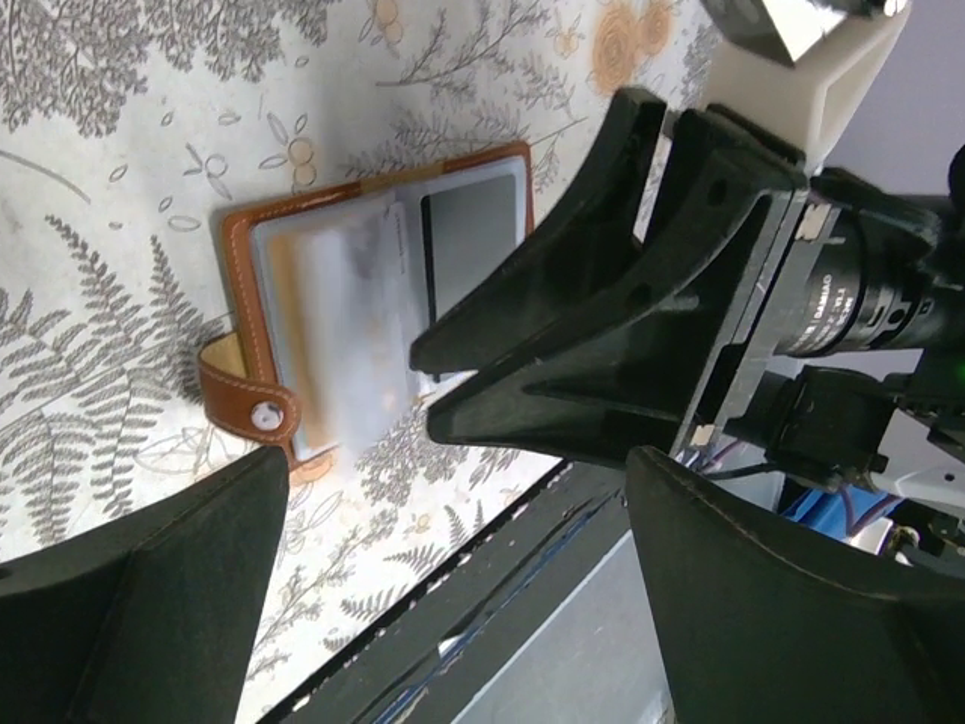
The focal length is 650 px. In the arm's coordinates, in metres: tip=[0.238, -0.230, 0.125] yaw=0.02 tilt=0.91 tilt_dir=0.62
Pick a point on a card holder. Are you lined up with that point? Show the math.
Card holder: pixel (255, 406)
Where the gripper would land, going straight down: (217, 332)
Offset right in the picture ≈ -0.002 m
Offset up in the picture ≈ -0.019 m
Picture right, in the arm's axes = (cos(yaw), sin(yaw)) = (cos(0.02), sin(0.02)) = (1.000, 0.020)
Picture up, in the arm's axes = (-sin(yaw), cos(yaw)) = (-0.020, 1.000)
Move = offset right × picture right + offset up × picture up = -0.002 × (1.000, 0.020) + (-0.019) × (-0.020, 1.000) = (-0.002, -0.019) m
Goal = tip + move = (0.238, -0.230) + (-0.002, -0.019) = (0.236, -0.249) m
Length of the move = √((-0.002)² + (-0.019)²) = 0.019 m
Lined up (within 0.02 m)? 0.019 < 0.02, so yes
